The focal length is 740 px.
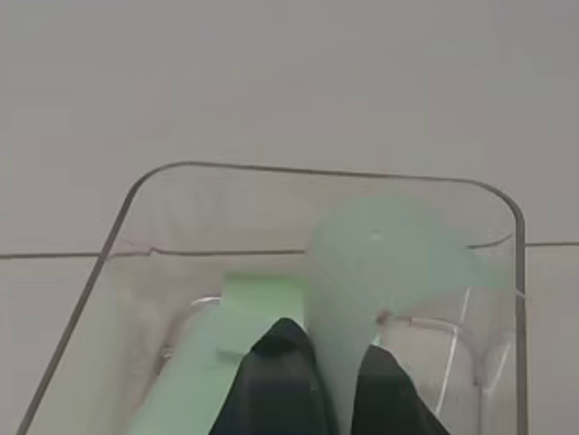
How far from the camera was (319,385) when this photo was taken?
0.258 feet

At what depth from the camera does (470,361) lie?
0.217 meters

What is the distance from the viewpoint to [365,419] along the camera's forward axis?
7.2 centimetres

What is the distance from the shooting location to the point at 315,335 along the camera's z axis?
9.3cm

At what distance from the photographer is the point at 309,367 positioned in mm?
82

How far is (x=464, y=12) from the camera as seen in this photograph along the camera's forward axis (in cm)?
37.2

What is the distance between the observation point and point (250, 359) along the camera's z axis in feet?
0.270

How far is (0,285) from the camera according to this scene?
0.807ft
